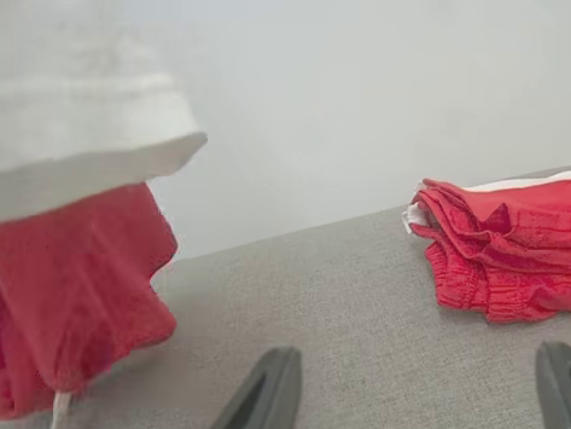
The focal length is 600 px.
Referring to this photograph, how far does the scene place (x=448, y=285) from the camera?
0.309 metres

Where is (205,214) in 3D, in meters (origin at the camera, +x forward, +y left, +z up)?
(0.712, 0.083, -0.002)

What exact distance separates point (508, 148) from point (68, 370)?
0.555 metres

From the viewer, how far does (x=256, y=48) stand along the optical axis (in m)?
0.666

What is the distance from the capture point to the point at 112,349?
1.041 ft

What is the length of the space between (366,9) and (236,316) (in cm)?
39.3

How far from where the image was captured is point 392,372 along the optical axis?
0.294 metres

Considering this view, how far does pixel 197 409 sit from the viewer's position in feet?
1.020

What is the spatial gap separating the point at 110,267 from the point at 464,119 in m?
0.483

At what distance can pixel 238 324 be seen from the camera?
38.4 cm

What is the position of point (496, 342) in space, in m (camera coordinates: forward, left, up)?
(0.292, -0.110, -0.064)

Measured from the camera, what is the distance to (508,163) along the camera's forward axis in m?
0.690

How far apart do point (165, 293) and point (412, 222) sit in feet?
0.626

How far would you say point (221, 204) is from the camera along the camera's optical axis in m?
0.710

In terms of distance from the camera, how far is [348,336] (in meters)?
0.336

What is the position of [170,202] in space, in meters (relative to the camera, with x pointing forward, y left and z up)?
(0.707, 0.118, 0.010)
